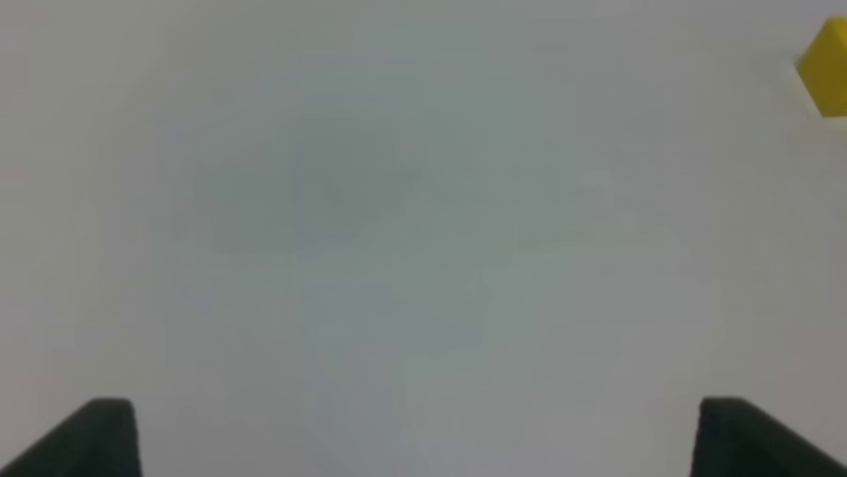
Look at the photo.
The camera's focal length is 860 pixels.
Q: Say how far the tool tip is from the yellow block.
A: 0.429 m
